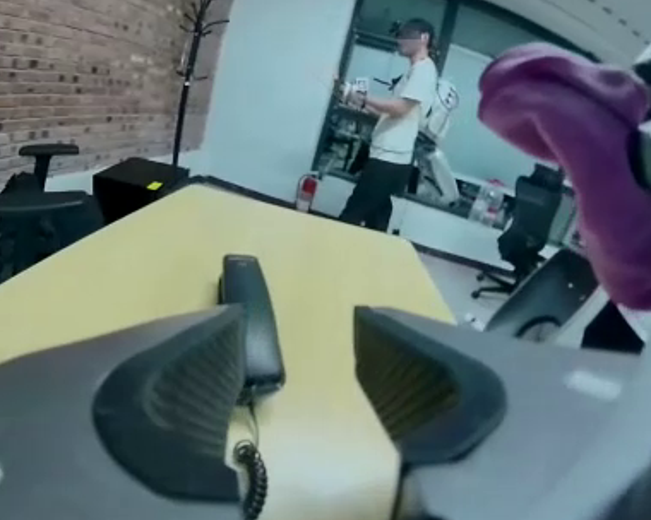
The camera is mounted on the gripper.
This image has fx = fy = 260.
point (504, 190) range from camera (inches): 86.0
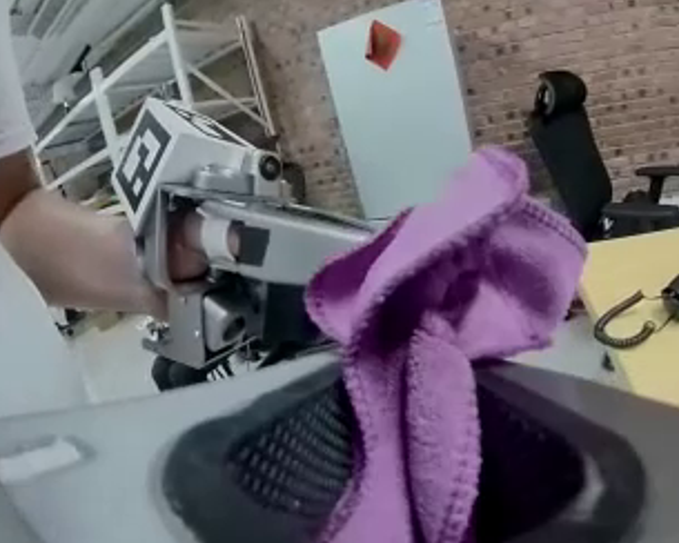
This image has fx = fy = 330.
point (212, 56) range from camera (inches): 76.7
